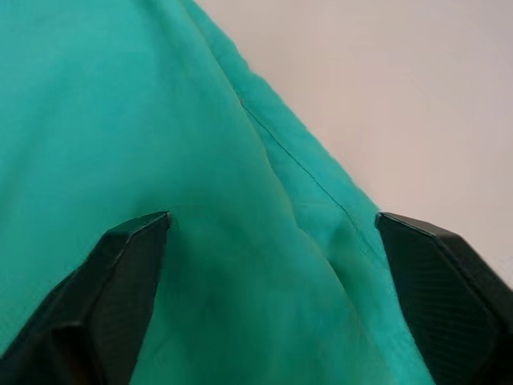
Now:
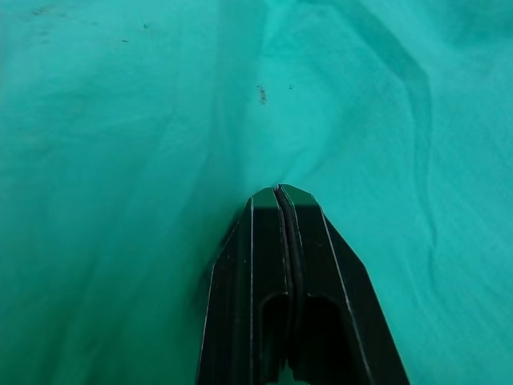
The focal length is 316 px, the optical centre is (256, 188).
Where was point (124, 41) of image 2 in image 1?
out of view
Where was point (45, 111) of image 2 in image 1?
out of view
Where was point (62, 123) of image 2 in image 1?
out of view
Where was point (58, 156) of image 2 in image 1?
out of view
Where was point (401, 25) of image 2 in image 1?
out of view
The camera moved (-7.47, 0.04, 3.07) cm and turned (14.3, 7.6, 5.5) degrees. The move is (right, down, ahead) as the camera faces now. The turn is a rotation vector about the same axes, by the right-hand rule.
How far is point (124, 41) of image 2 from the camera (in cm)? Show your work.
Same point in image 1: out of view, so can't triangulate
Depth by eye ~ 10.2 cm
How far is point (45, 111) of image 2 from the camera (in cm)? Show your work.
Same point in image 1: out of view, so can't triangulate
Depth by eye ~ 8.9 cm
